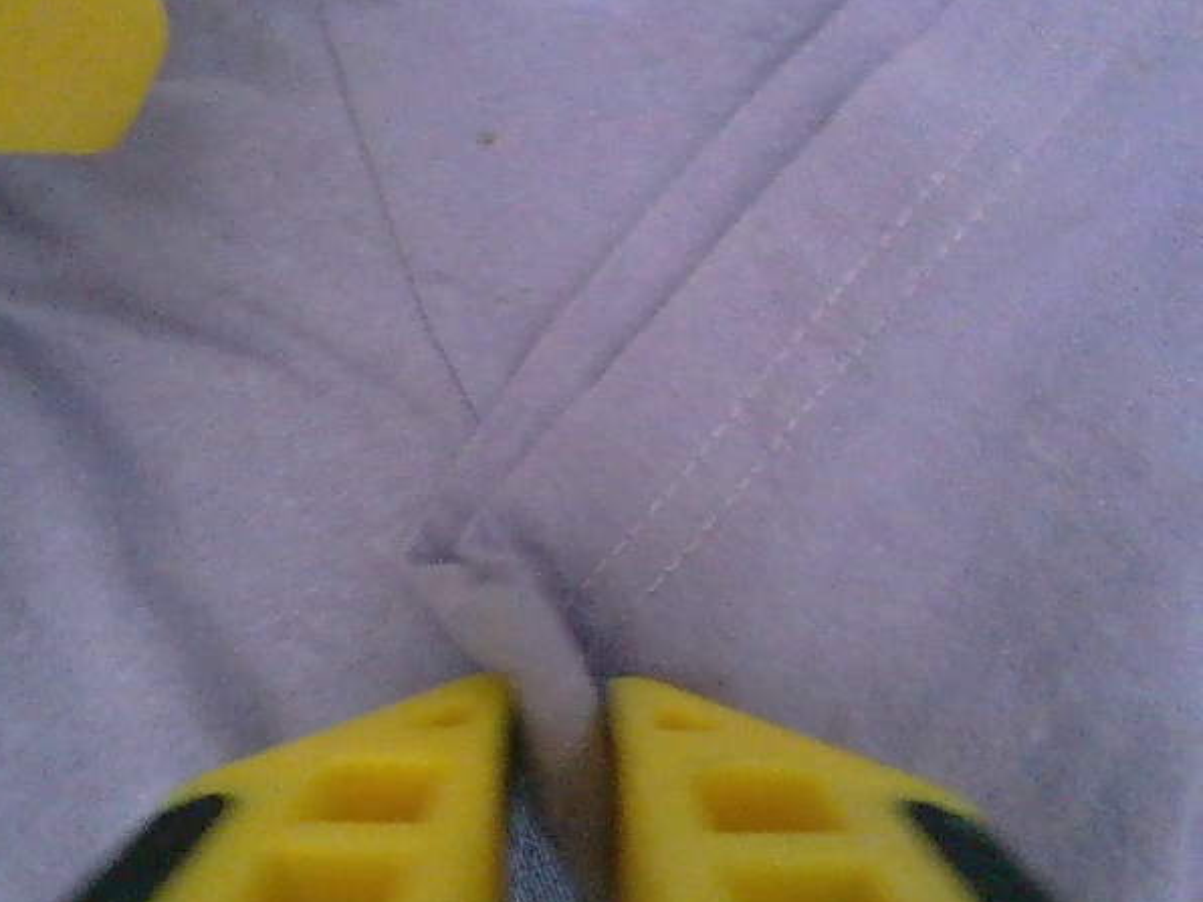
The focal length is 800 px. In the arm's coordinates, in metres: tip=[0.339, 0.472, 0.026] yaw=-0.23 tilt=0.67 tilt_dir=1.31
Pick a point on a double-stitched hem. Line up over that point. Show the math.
Double-stitched hem: at (784, 394)
Where the gripper would land: (564, 713)
Offset right in the image ≈ 0.029 m
Offset up in the image ≈ 0.040 m
Image right, in the arm's axes = (cos(yaw), sin(yaw)) = (cos(-0.23), sin(-0.23)) = (0.974, -0.228)
Image up, in the arm's axes = (-sin(yaw), cos(yaw)) = (0.228, 0.974)
Move = offset right × image right + offset up × image up = 0.029 × (0.974, -0.228) + 0.040 × (0.228, 0.974) = (0.037, 0.032) m
Target = tip + move = (0.339, 0.472) + (0.037, 0.032) = (0.376, 0.504) m
Length of the move = √(0.037² + 0.032²) = 0.049 m
Already lined up (within 0.02 m)? 0.049 ≥ 0.02, so no
